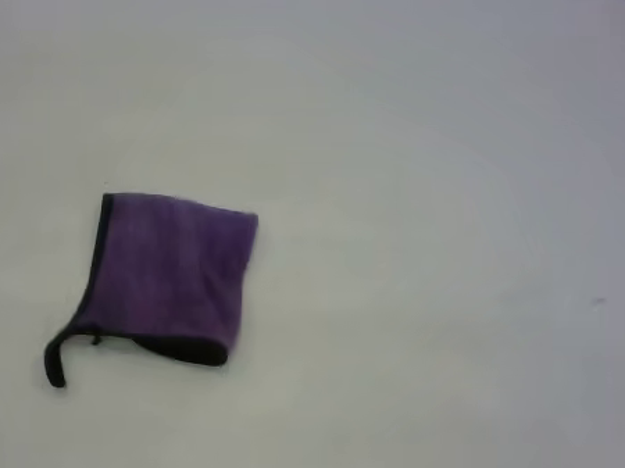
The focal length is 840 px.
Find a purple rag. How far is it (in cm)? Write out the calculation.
Location: (171, 257)
Edge pixels: (87, 287), (240, 315)
Size in pixels = √((240 − 87)² + (315 − 287)²) = 156 px
Real size ≈ 10.6 cm
Distance from the camera = focal length × real size ÷ size in pixels = 840 × 10.6 ÷ 156 = 57.1 cm
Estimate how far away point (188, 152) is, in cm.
64.2
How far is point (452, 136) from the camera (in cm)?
64.1
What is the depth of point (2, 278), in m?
0.588
